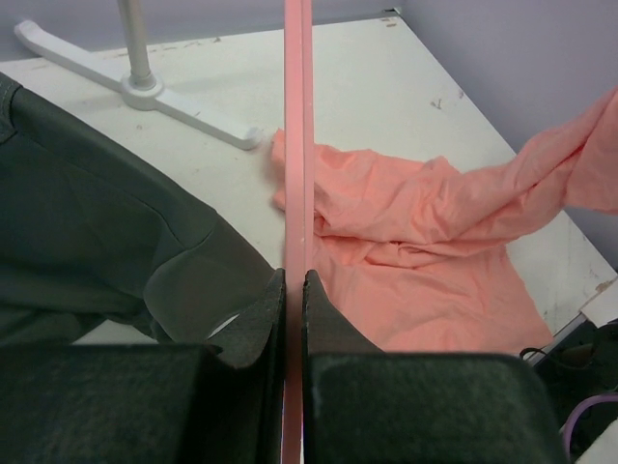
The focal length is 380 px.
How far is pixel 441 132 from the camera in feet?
2.309

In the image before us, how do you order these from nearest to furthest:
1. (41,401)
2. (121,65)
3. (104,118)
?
(41,401), (104,118), (121,65)

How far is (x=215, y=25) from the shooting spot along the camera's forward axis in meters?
0.671

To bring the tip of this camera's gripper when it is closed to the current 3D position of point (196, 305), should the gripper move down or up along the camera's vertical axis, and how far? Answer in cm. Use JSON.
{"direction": "down", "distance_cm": 3.2}

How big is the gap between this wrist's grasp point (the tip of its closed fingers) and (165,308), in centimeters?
17.3

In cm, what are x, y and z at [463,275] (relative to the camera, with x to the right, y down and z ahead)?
(22.1, 6.0, 56.0)

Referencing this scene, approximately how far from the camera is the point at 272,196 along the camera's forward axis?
53.5cm

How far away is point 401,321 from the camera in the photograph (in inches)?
19.39

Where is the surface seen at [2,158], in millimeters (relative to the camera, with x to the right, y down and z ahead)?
(-169, -42, 202)

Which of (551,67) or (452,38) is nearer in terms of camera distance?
(551,67)

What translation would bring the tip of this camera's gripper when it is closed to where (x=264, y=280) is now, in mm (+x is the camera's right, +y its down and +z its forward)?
(-38, 17, 191)

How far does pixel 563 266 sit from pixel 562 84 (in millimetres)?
329

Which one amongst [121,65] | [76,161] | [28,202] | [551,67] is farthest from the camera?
[551,67]

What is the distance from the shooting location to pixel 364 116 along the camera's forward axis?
2.188 feet

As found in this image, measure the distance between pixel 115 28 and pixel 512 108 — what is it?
0.743 meters

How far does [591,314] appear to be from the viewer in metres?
0.590

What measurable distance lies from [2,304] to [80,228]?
7.75 inches

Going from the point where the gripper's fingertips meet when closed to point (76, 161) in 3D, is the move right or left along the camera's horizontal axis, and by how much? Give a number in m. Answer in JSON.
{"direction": "left", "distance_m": 0.117}

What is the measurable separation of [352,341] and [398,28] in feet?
2.964

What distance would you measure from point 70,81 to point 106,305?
35.6cm

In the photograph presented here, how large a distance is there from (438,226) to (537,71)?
0.416 m

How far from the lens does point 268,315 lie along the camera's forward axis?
4.10 inches

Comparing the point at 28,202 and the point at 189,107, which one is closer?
the point at 28,202

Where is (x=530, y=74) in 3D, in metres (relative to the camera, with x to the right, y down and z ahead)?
(0.412, -0.305, 0.711)

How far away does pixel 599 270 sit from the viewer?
649mm

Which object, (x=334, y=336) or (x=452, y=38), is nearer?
(x=334, y=336)

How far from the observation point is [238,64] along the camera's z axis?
640 millimetres
